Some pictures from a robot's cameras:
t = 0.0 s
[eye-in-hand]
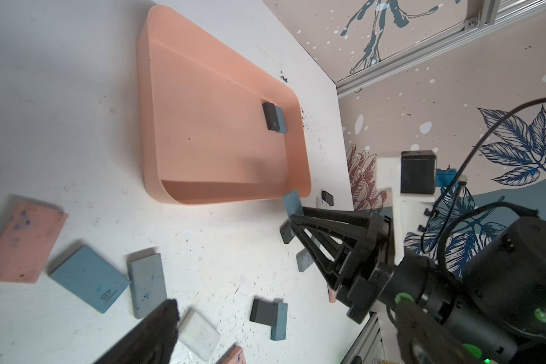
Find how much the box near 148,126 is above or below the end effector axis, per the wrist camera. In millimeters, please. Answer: up 39 mm
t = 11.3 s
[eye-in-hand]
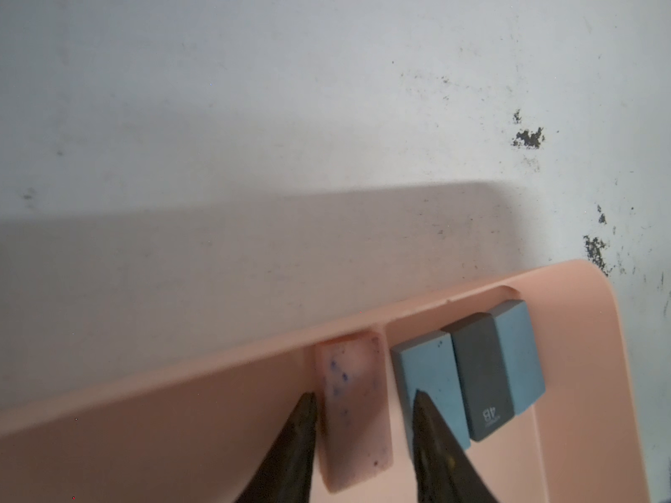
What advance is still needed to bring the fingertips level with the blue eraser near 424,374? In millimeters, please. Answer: about 15 mm
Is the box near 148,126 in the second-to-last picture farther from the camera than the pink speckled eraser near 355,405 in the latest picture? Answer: yes
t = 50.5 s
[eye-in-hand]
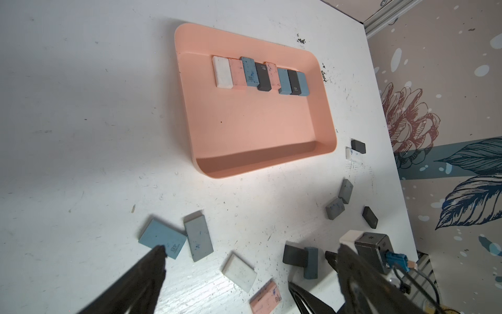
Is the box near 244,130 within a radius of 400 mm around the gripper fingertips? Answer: yes
